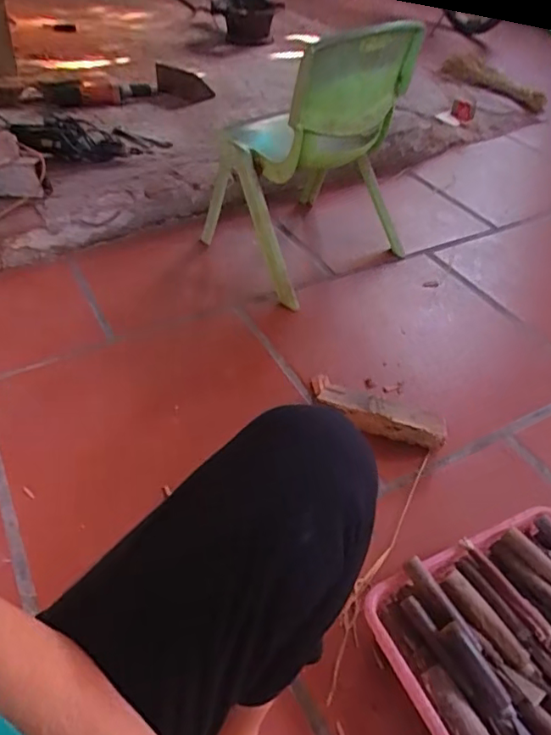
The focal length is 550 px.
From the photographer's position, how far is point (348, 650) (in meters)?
0.69

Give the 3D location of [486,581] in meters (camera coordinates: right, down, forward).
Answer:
(0.256, 0.260, 0.672)

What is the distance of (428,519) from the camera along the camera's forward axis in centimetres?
83.6

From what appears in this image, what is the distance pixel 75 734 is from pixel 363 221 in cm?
127.7

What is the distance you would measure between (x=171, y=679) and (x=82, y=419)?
25.66 inches

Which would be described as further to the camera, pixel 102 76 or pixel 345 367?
pixel 102 76

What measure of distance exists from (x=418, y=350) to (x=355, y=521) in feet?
2.54

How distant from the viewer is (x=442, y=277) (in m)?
1.33

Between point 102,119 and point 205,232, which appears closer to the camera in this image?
point 205,232

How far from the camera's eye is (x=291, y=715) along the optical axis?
2.044ft

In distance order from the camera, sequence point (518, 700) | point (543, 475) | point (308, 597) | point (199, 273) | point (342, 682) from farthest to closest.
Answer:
point (199, 273) → point (543, 475) → point (342, 682) → point (518, 700) → point (308, 597)

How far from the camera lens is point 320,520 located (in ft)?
1.20

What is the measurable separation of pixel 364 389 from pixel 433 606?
0.45 meters

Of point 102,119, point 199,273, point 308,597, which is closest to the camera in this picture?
point 308,597

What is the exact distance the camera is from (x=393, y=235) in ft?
4.65

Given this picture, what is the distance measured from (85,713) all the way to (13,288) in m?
0.96

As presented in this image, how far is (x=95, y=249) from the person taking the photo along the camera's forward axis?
118.9cm

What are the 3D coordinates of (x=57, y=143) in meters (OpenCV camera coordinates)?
(-0.492, -0.505, 1.245)

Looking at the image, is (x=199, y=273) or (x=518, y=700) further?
(x=199, y=273)

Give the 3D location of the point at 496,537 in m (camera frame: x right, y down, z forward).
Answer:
(0.290, 0.223, 0.726)

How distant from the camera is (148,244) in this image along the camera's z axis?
1.26 meters

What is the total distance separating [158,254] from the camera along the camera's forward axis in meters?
1.23

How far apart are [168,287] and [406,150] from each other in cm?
102.3
